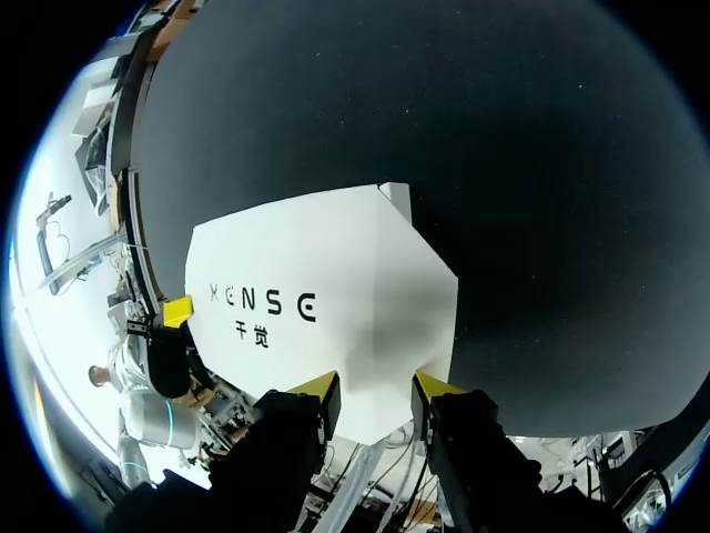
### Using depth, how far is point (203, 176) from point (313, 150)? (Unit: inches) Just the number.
6.6

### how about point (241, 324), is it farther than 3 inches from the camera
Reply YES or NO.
YES

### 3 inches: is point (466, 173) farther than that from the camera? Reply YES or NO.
YES

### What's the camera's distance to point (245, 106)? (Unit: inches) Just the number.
5.7

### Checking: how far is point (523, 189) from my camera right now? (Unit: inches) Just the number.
4.0

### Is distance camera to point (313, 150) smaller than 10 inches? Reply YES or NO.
YES

